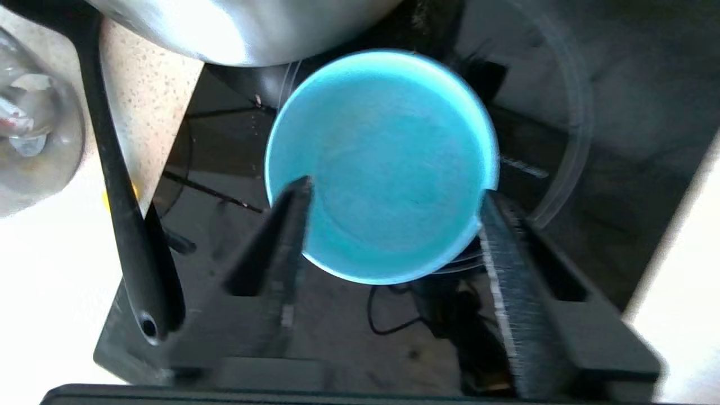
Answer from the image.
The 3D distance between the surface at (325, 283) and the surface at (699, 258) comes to 21.3 centimetres.
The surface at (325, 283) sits 23.6 centimetres from the camera.
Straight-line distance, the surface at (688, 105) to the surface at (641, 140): 2.8 centimetres.
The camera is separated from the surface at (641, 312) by 20.6 centimetres.
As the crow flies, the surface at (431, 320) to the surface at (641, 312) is 11.8 centimetres.
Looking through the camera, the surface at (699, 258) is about 19.8 centimetres away.
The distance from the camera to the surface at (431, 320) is 22.6 centimetres.
